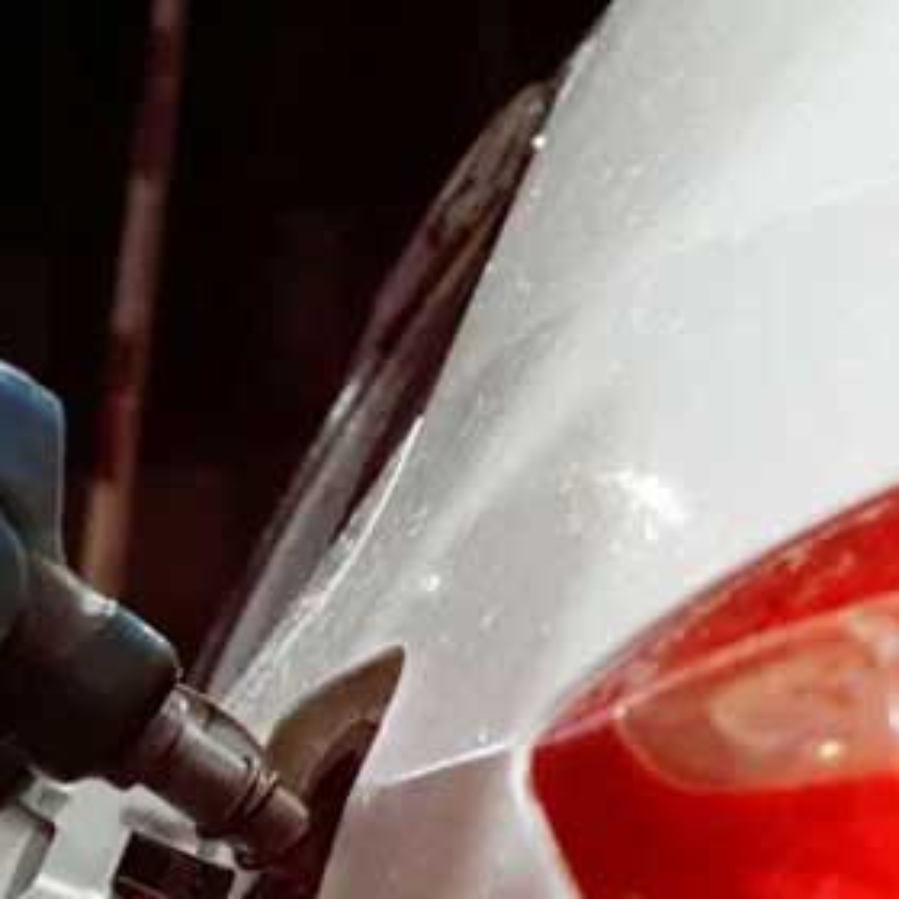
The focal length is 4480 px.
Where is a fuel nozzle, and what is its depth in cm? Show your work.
Location: (136, 717)
Edges: (17, 621), (290, 846)
Size in pixels = sqrt((290 - 17)^2 + (846 - 621)^2) = 354 px
Real size ≈ 8.3 cm
Distance from the camera = focal length * real size / size in pixels = 4480 * 8.3 / 354 = 105.0 cm
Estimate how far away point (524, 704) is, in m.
0.94
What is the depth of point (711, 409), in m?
0.95
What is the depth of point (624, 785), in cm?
90.5
